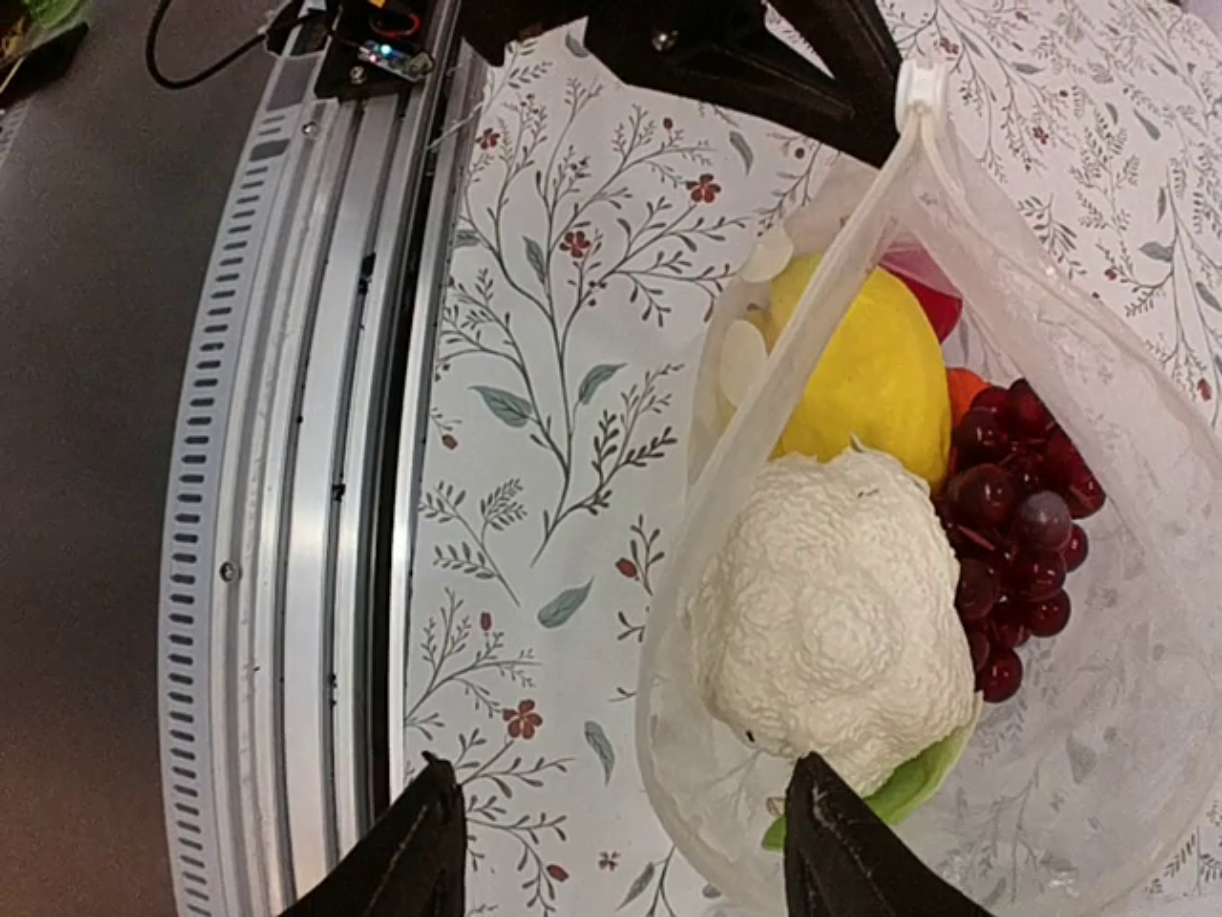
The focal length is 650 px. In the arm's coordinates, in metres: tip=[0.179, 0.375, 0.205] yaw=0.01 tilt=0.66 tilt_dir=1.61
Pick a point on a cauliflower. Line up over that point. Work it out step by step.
Cauliflower: pixel (833, 654)
Spot straight below the gripper: (629, 663)
Offset right in the picture ≈ 0.050 m
Offset up in the picture ≈ 0.014 m
Picture right, in the arm's axes = (cos(yaw), sin(yaw)) = (cos(0.01), sin(0.01)) = (1.000, 0.010)
Picture up, in the arm's axes = (-sin(yaw), cos(yaw)) = (-0.010, 1.000)
Move = offset right · picture right + offset up · picture up = 0.050 · (1.000, 0.010) + 0.014 · (-0.010, 1.000) = (0.050, 0.015) m
Target = tip + move = (0.179, 0.375) + (0.050, 0.015) = (0.229, 0.390) m
Distance to move = √(0.050² + 0.015²) = 0.052 m
Lined up before the move (within 0.02 m)? 0.052 ≥ 0.02, so no
